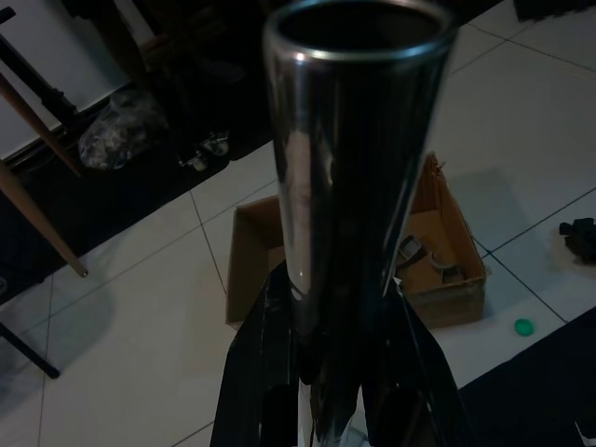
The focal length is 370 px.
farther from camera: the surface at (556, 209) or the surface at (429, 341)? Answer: The surface at (556, 209).
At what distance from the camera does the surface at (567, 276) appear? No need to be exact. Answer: Somewhere near 24 in.
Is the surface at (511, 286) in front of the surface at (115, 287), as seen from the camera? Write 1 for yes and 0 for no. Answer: 1
